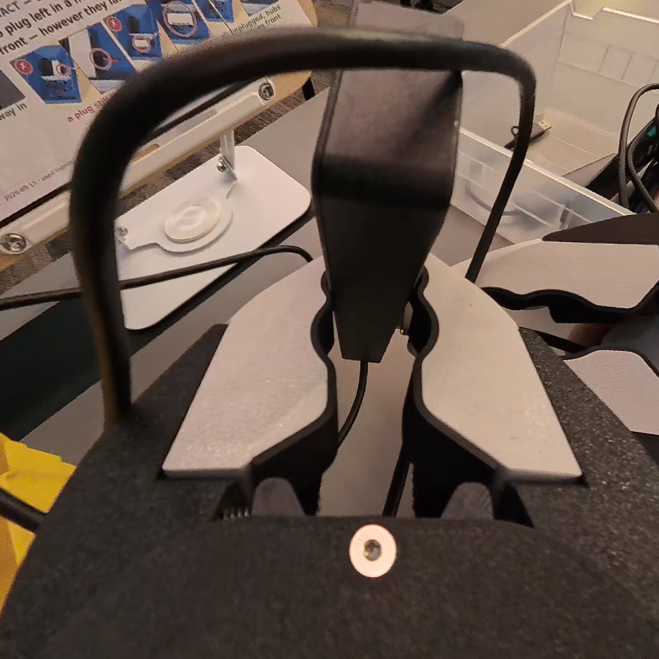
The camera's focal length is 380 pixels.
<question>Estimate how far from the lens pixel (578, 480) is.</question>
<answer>Roughly 6.1 cm.</answer>
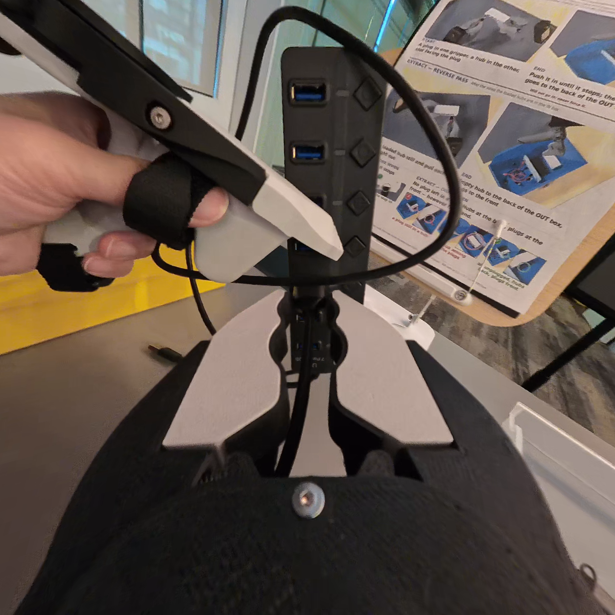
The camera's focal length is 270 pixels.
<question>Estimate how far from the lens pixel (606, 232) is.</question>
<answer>Roughly 26.6 cm.</answer>
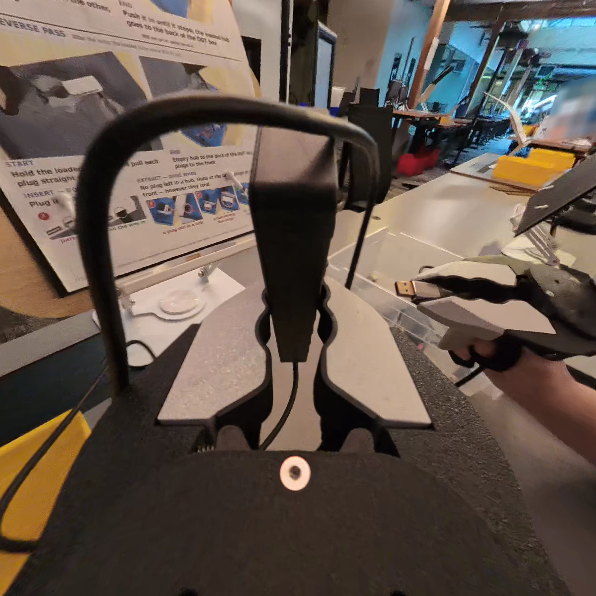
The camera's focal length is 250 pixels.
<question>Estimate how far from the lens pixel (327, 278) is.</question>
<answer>Roughly 12.4 cm.</answer>
